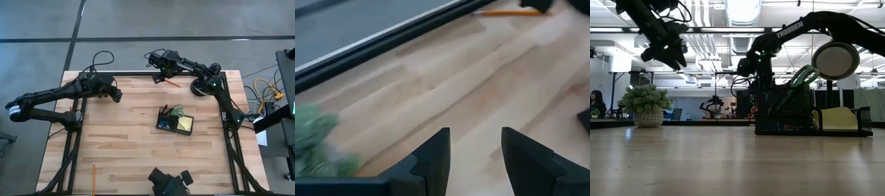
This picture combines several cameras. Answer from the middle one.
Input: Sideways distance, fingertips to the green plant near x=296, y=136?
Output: Left 140mm
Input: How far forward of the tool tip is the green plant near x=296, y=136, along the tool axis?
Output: 42mm
